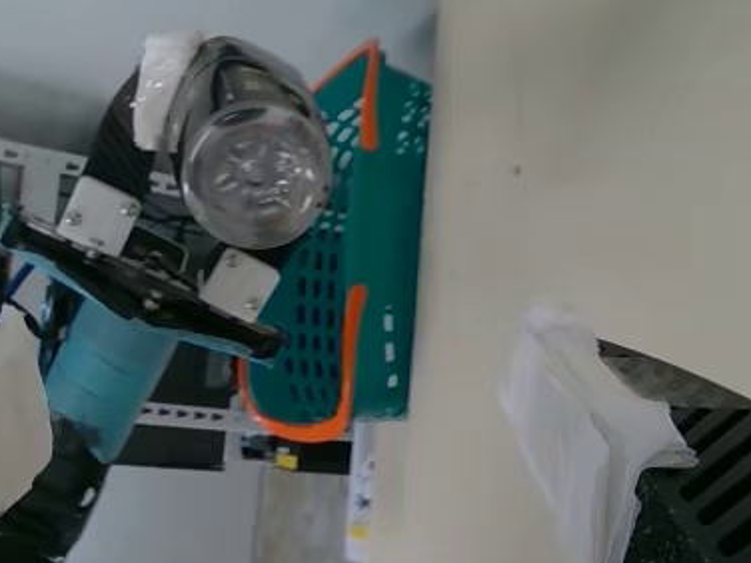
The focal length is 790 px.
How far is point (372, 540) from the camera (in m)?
0.960
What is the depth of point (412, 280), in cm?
70.2
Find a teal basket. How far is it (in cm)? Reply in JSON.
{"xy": [392, 236], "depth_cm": 69.5}
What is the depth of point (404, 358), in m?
0.708
